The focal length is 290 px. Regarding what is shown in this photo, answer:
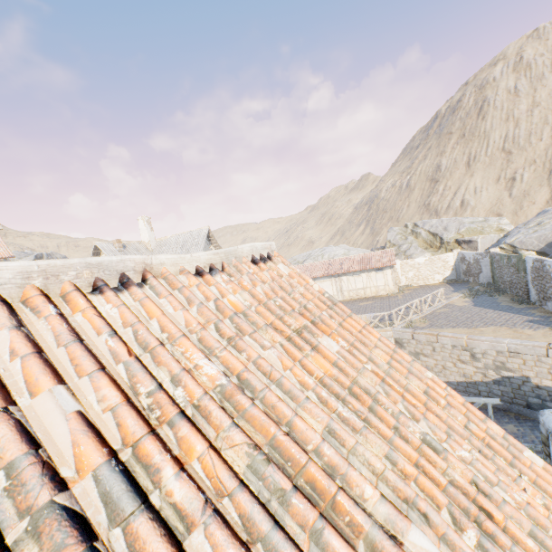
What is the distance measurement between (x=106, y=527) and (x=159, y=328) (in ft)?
3.50

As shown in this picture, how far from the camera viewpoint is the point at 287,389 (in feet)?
6.65

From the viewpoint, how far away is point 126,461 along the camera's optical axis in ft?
4.12

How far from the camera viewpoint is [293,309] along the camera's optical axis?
2953 mm

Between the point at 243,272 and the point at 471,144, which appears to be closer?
the point at 243,272

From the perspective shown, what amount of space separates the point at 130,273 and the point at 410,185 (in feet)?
255

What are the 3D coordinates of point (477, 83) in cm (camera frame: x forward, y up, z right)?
(7369, 4906, 5150)

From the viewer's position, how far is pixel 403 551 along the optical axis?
4.74 ft

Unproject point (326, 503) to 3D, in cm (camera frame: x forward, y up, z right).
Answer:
(151, -120, 27)

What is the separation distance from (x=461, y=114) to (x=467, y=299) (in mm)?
70247

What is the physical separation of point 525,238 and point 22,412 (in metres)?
30.6

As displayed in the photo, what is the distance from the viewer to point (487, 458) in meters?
2.56

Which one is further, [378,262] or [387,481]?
[378,262]

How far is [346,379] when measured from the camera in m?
2.41

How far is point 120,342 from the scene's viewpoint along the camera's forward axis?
5.50 feet

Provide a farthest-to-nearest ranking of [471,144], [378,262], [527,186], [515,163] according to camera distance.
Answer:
[471,144], [515,163], [527,186], [378,262]

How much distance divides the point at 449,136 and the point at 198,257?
85548 mm

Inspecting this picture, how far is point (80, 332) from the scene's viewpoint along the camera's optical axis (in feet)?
5.47

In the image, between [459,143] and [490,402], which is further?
[459,143]

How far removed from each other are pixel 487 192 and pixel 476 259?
104 feet

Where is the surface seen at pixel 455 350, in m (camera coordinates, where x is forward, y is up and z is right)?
(15.08, -3.95, 9.48)

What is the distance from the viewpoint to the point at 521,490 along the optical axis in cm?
235

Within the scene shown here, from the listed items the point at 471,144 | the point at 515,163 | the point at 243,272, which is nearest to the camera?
the point at 243,272
